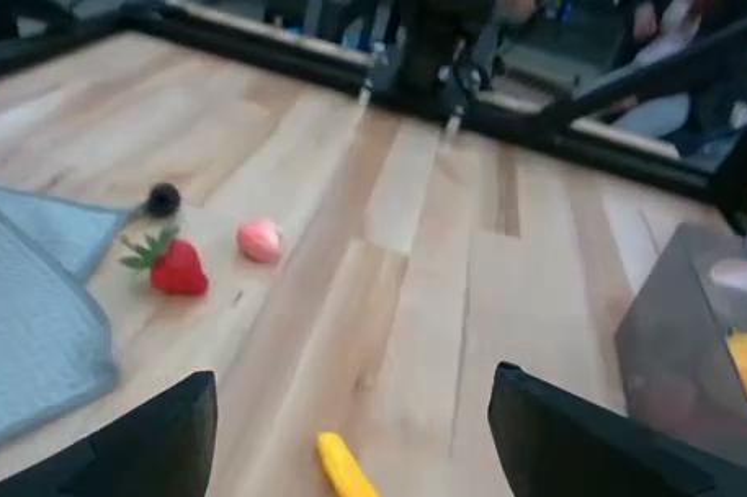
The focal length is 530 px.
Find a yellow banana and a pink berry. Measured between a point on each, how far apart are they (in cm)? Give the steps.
Yellow banana: at (358, 496), depth ≈ 23.4 cm
Pink berry: at (257, 239), depth ≈ 35.7 cm
Offset in the image plane ≈ 13.9 cm
Depth offset = 35.7 − 23.4 = 12.3 cm
Straight-line distance = √(offset in the image plane² + depth offset²) = √(13.9² + 12.3²) = 18.6 cm
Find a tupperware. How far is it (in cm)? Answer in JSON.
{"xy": [688, 352], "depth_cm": 27.9}
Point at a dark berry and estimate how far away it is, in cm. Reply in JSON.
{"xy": [162, 200], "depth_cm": 37.2}
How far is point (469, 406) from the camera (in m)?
0.301
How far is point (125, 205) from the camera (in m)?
0.381
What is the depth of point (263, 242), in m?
0.357
